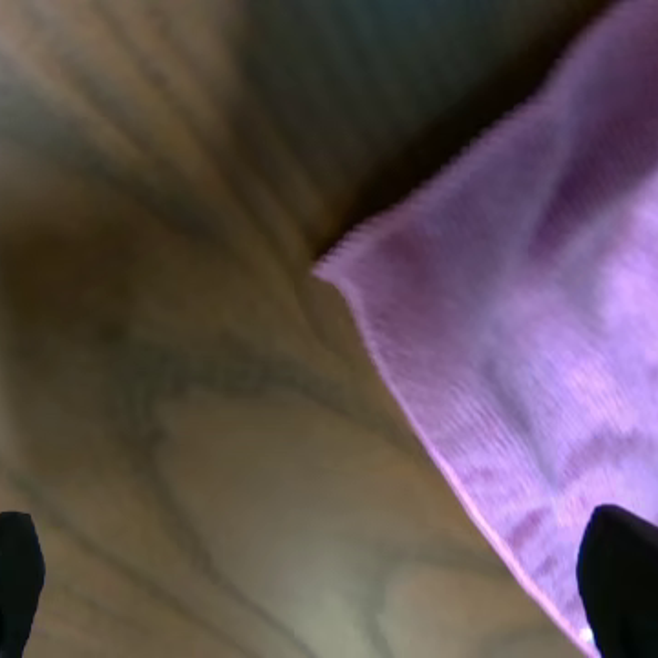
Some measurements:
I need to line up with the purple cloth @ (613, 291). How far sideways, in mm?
right 94
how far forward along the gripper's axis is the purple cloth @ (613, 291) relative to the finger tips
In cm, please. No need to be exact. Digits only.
9
